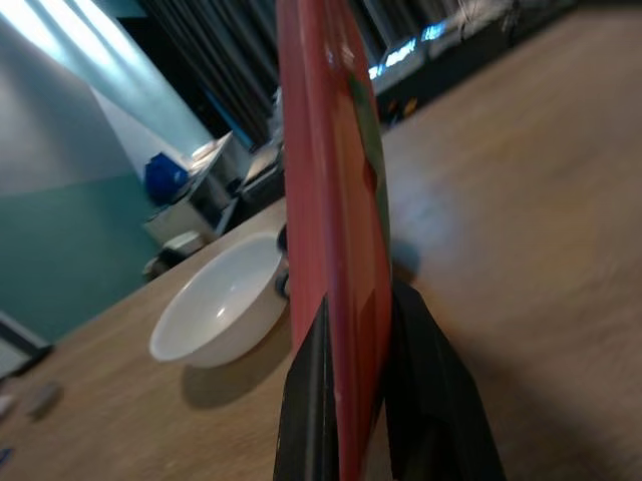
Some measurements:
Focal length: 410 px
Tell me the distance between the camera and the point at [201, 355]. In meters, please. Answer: 0.30 meters
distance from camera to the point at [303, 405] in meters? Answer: 0.07 meters
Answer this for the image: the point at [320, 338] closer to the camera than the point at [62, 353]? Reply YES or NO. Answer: YES
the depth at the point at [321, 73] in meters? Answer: 0.07 meters
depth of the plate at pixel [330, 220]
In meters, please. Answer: 0.06 meters
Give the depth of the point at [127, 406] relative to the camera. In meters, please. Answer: 0.39 meters
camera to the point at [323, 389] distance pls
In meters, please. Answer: 0.07 meters
